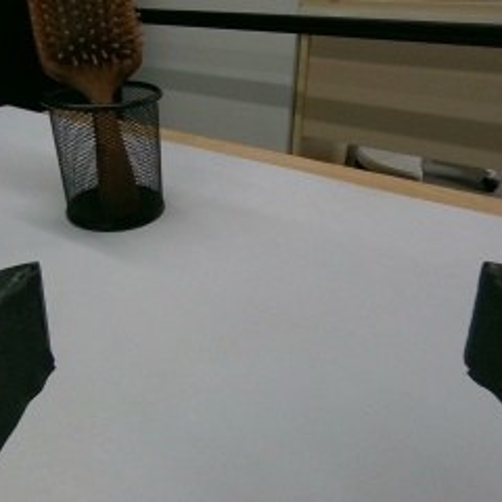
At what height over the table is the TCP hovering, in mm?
~109 mm

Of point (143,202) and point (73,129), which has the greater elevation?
point (73,129)

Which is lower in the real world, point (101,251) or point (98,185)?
point (101,251)

